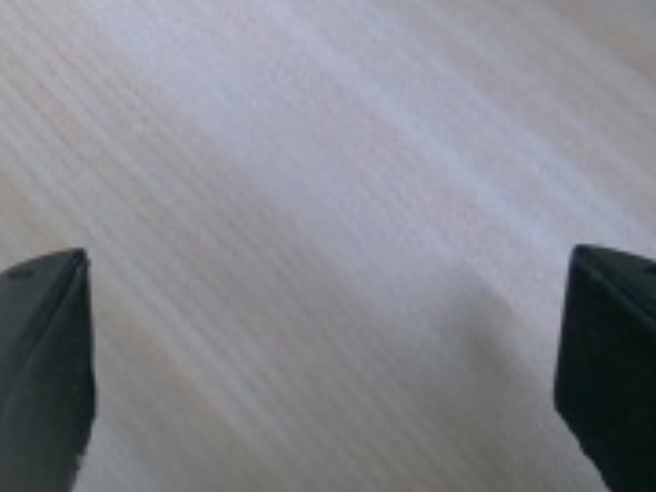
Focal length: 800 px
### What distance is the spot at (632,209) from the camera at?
5.3in

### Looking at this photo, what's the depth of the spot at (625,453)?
3.5in

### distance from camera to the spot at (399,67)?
5.3in

